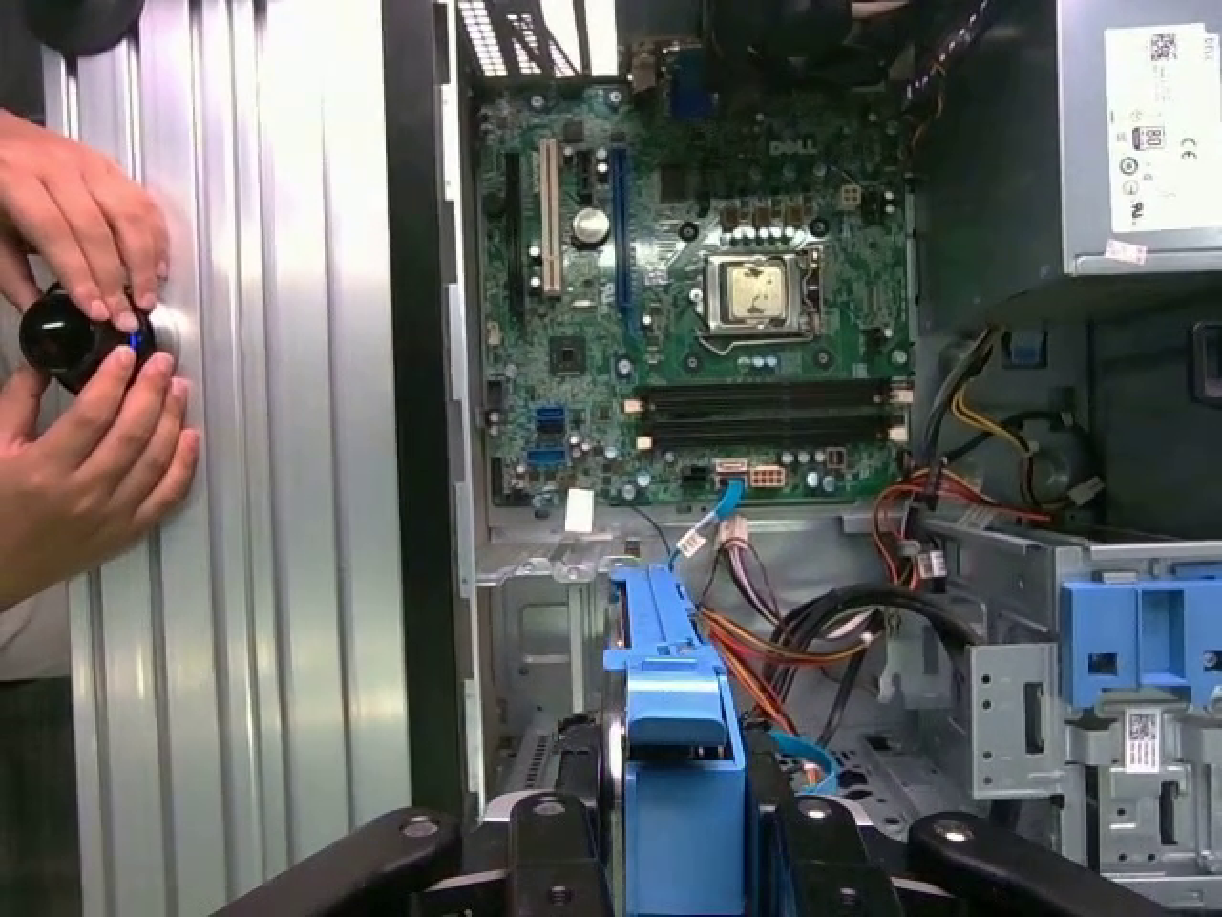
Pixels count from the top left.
The estimated distance from the board at (783, 182) to the small black knob at (65, 344) is 16.4 inches.
The span of the board from edge to edge is 9.6 inches.
